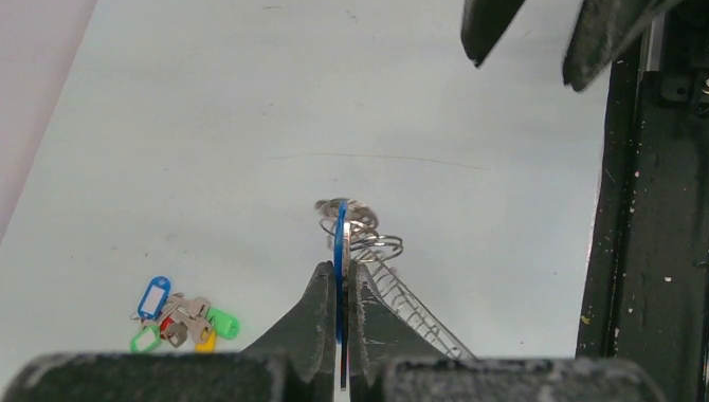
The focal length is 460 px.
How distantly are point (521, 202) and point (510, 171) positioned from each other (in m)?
0.031

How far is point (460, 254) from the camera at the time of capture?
41.6 cm

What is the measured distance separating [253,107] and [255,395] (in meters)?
0.534

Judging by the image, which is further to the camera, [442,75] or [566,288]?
[442,75]

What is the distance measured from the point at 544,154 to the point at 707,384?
216mm

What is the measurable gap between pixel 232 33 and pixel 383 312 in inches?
22.22

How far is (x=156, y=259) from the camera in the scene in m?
0.516

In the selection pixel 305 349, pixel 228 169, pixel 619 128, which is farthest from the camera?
pixel 228 169

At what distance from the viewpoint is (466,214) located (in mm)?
425

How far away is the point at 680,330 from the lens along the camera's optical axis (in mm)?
344

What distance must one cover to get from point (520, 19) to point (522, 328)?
0.307 m

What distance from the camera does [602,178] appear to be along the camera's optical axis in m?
0.400

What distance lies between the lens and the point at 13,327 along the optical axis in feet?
1.806

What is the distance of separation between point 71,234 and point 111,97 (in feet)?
0.628

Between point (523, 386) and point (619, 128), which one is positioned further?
point (619, 128)

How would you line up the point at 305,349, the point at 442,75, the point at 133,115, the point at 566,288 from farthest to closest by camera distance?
the point at 133,115 > the point at 442,75 > the point at 566,288 > the point at 305,349

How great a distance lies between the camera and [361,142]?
1.580 feet

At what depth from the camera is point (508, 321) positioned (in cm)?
38.7

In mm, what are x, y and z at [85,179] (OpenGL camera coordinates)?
(-351, 28, -588)

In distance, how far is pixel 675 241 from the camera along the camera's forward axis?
1.194 feet

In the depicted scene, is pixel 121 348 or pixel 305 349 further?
pixel 121 348

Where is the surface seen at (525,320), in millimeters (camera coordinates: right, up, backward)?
(145, -101, -383)

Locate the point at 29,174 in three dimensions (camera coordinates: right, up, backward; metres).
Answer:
(-0.452, 0.037, -0.624)
